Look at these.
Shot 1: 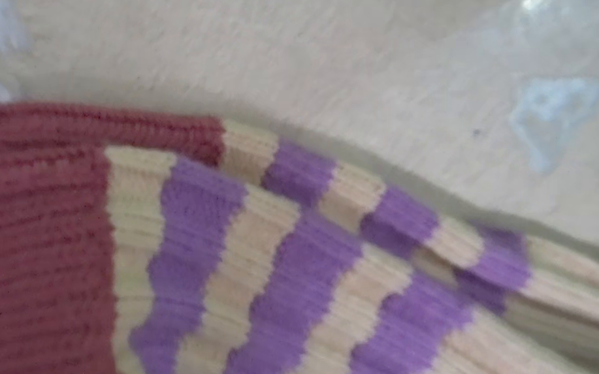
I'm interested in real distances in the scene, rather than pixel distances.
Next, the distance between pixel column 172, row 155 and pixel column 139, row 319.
2.7 cm
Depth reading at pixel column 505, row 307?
10.5 cm
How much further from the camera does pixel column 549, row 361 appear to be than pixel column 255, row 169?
2.7 cm
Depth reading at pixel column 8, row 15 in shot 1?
6.4 cm
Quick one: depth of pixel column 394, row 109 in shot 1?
9.0 cm
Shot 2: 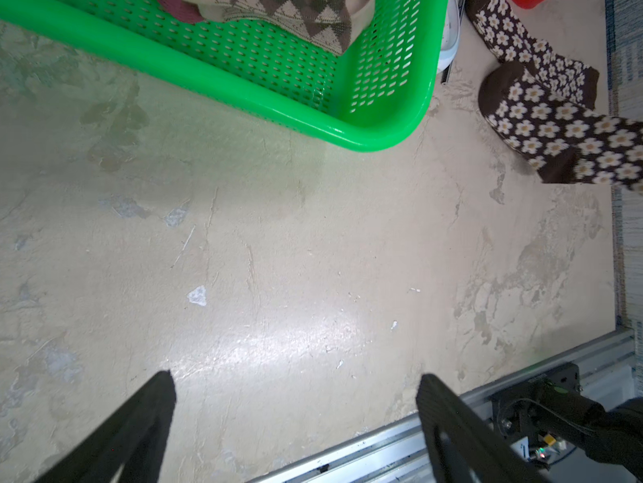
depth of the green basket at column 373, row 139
19.4 cm
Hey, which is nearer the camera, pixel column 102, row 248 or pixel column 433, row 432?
pixel column 433, row 432
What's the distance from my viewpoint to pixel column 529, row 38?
41.7 cm
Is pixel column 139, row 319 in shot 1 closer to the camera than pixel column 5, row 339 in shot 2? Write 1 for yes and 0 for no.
1
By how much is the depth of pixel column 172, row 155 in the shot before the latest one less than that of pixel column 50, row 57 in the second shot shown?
11.8 cm
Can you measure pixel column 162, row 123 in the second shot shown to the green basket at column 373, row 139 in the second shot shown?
17.9 cm
